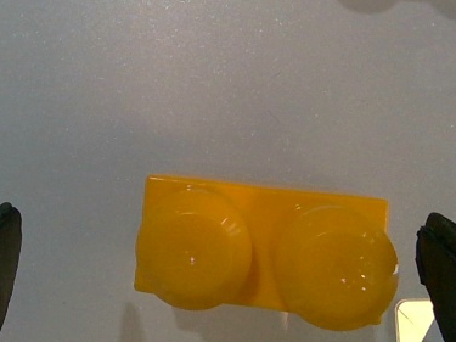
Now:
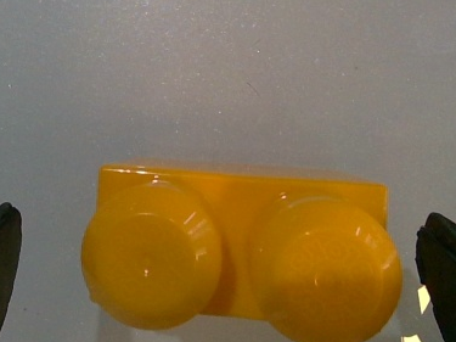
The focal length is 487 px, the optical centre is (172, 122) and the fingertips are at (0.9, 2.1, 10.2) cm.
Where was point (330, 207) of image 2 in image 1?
[341, 215]
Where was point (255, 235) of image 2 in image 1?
[278, 236]
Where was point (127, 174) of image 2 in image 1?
[169, 182]
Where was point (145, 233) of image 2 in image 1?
[190, 229]
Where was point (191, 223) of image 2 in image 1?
[227, 223]
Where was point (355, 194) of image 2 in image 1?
[361, 206]
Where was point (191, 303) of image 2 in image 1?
[227, 288]
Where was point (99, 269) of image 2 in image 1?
[151, 257]
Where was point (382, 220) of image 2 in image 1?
[384, 229]
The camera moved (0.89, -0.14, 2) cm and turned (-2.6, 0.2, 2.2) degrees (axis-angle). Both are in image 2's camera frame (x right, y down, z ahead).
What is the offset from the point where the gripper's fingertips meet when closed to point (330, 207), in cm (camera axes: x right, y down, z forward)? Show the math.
In image 1: (341, 215)
Lens distortion: small
With the camera's turn undone = (341, 215) rotated by (2.6, -0.2, -2.2) degrees = (341, 186)
Parallax in y = 186 - 207 = -21 px
Pixels from centre = 186 - 122 = 64 px
Depth = (focal length · move down - pixels from centre · move ahead) / parallax = (487 · (-0.14) - 64 · 2) / (-21) = (-68.18 - 128) / (-21) = -196.18 / (-21) = 9.3 cm
Right of the camera = (x - centre x) · depth / focal length = (330 - 172) · 9.3 / 487 = 3.0 cm
Down from the camera = (y - centre y) · depth / focal length = (207 - 122) · 9.3 / 487 = 1.6 cm
Offset = (right, down, depth) - fingertips = (3.0, 1.6, 9.3) - (0.9, 2.1, 10.2) = (2.1, -0.5, -0.9) cm
Between the fingers? maybe
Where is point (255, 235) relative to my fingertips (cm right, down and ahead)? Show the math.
In image 1: (278, 236)
Lens distortion: small
With the camera's turn undone = (278, 236) rotated by (2.6, -0.2, -2.2) degrees = (279, 209)
Parallax in y = 209 - 235 = -26 px
Pixels from centre = 209 - 122 = 87 px
Depth = (focal length · move down - pixels from centre · move ahead) / parallax = (487 · (-0.14) - 87 · 2) / (-26) = (-68.18 - 174) / (-26) = -242.18 / (-26) = 9.3 cm
Right of the camera = (x - centre x) · depth / focal length = (255 - 172) · 9.3 / 487 = 1.6 cm
Down from the camera = (y - centre y) · depth / focal length = (235 - 122) · 9.3 / 487 = 2.2 cm
Offset = (right, down, depth) - fingertips = (1.6, 2.2, 9.3) - (0.9, 2.1, 10.2) = (0.7, 0.1, -0.9) cm
Between the fingers? yes
